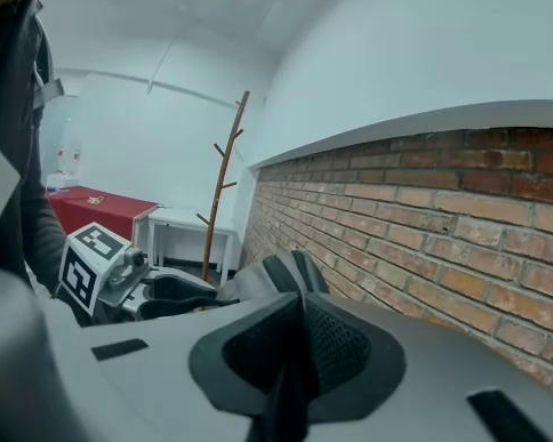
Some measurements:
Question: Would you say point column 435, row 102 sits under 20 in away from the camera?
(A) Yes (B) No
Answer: (A) Yes

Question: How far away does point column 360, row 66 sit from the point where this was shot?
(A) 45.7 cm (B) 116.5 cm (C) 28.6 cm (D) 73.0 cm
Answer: (A) 45.7 cm

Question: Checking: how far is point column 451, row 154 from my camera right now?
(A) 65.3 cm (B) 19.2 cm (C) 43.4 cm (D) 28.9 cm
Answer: (D) 28.9 cm

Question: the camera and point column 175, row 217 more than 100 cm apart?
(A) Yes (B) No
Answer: (A) Yes

